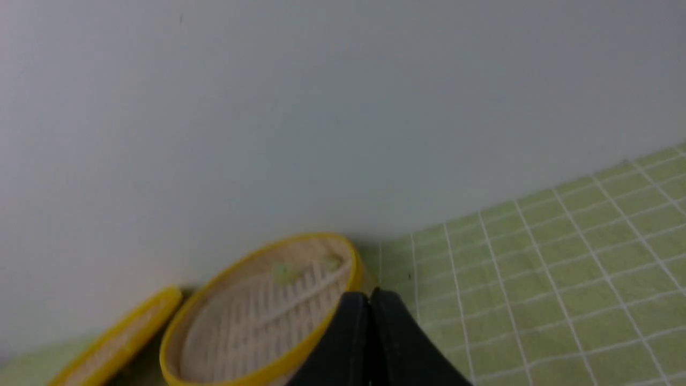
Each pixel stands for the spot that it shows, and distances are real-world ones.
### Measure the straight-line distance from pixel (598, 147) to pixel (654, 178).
About 6.8 cm, straight-line.

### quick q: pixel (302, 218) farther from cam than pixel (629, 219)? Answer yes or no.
yes

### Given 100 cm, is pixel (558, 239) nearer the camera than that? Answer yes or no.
yes

